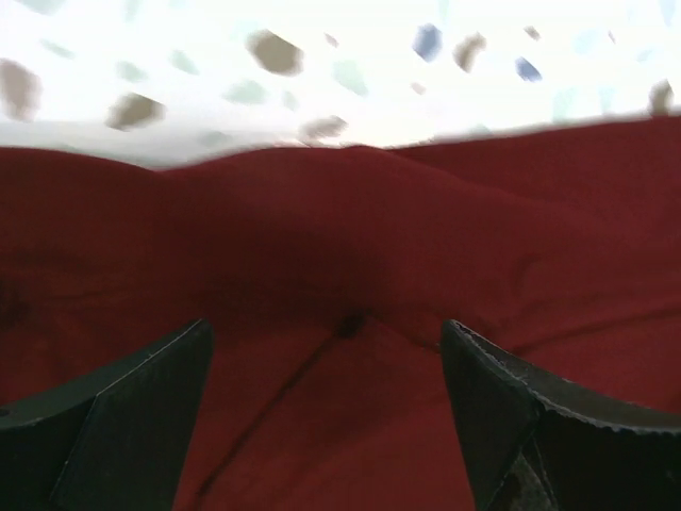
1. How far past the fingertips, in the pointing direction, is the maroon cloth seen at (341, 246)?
40 millimetres.
